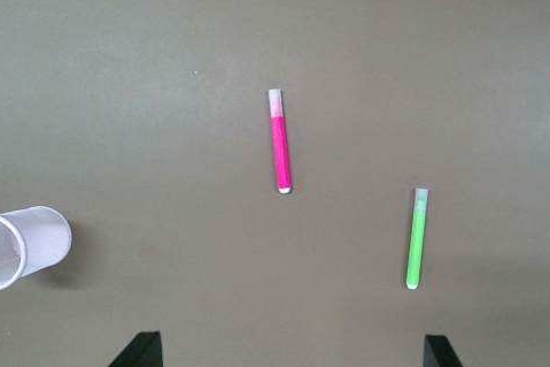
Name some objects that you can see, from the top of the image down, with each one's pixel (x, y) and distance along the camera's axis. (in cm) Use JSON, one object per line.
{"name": "pink marker", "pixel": [278, 127], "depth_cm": 56.6}
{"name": "green marker", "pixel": [421, 195], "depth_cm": 57.5}

